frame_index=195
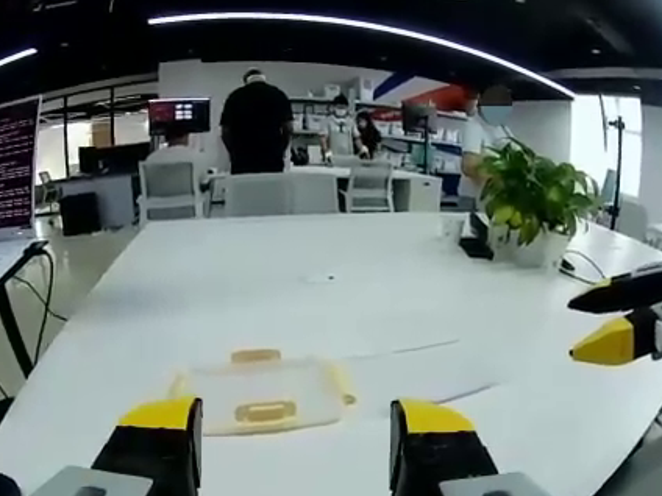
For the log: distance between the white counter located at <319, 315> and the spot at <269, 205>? 81.0 centimetres
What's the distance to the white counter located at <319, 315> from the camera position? 52.9 centimetres
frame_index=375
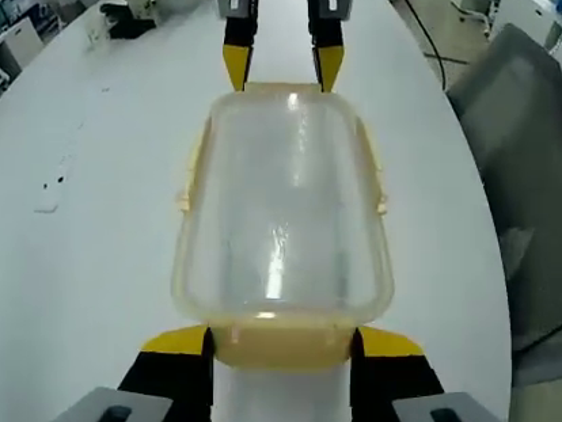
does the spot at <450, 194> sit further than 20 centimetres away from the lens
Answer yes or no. Yes
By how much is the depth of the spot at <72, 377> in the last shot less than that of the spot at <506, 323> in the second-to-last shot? 29.8 centimetres
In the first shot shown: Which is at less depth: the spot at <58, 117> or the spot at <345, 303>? The spot at <345, 303>
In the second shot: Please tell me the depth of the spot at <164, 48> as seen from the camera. 49.3 centimetres
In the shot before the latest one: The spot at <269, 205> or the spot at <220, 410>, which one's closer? The spot at <220, 410>
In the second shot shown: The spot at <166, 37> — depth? 52.0 centimetres
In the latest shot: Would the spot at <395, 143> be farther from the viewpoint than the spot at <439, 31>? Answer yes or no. No
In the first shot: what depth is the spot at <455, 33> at 398.9 centimetres
